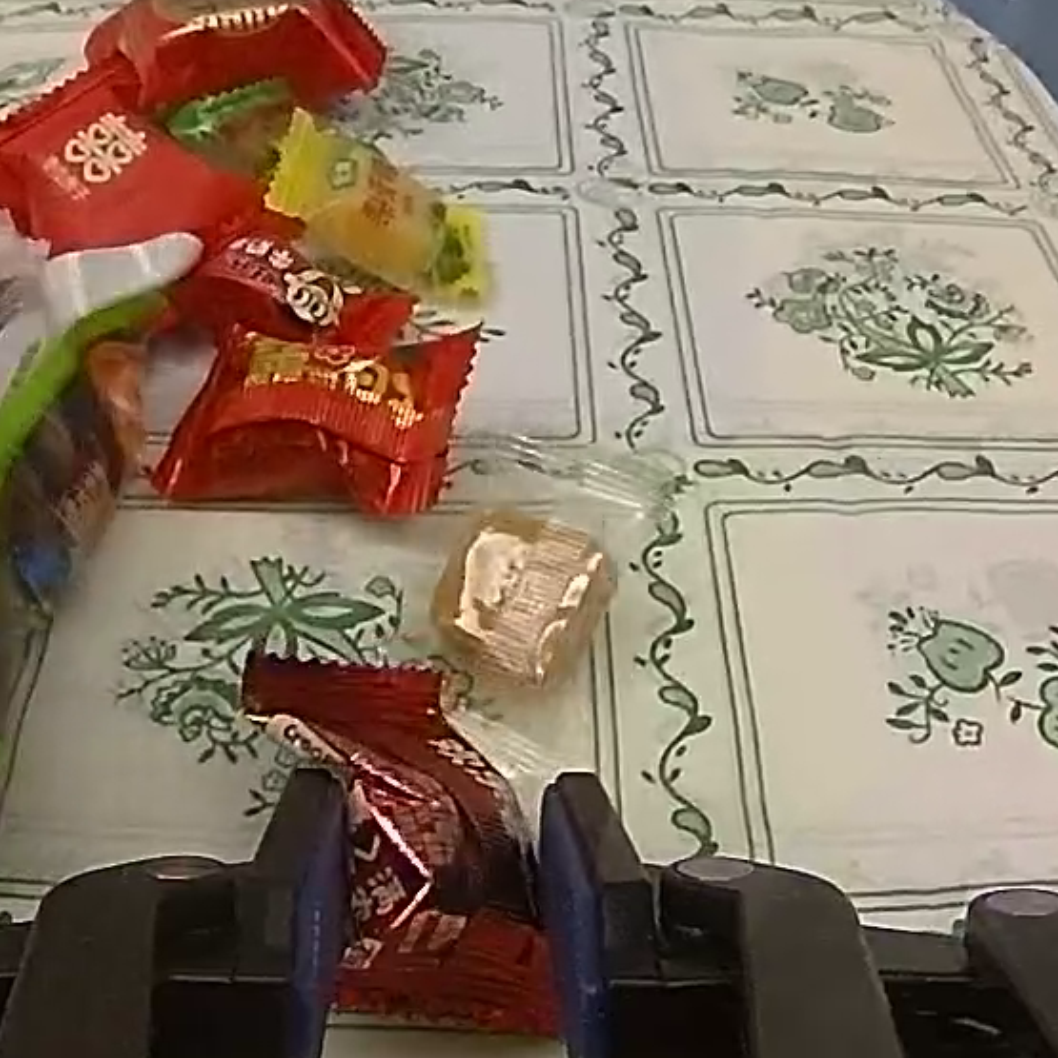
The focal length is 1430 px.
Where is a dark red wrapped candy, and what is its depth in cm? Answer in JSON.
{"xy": [424, 828], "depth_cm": 13.7}
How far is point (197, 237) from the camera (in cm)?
24.4
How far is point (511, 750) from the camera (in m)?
0.192
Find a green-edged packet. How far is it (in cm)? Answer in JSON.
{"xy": [23, 504], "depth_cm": 19.6}
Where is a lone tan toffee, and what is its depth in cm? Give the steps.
Position in the image: (523, 593)
Endpoints: (443, 574), (594, 628)
Apparent size = √((594 - 443)² + (628 - 574)²) = 160 px
Real size ≈ 2.3 cm
Depth = focal length · real size / apparent size = 1430 · 2.3 / 160 = 20.6 cm
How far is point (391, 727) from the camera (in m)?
0.149
